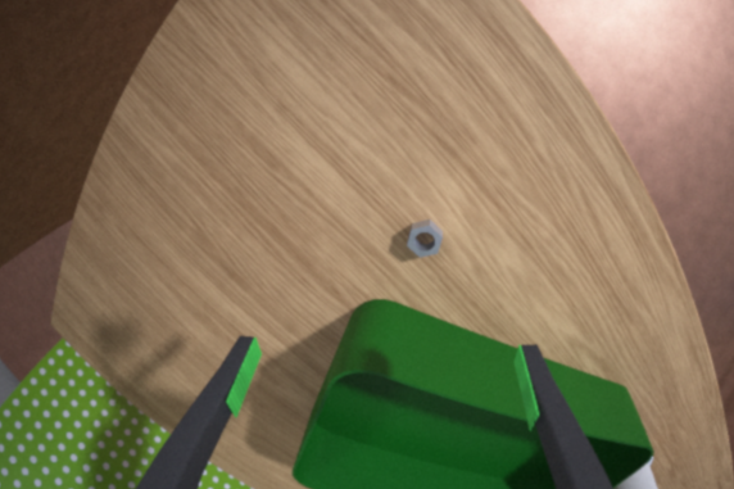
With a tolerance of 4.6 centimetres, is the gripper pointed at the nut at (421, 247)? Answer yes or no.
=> yes
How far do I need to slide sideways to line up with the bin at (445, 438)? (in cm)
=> right by 4.3 centimetres
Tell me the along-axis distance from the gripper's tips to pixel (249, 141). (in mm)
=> 119 millimetres
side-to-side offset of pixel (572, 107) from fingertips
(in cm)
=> right by 10.0 centimetres
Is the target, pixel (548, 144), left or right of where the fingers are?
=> right
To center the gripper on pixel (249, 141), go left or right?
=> left
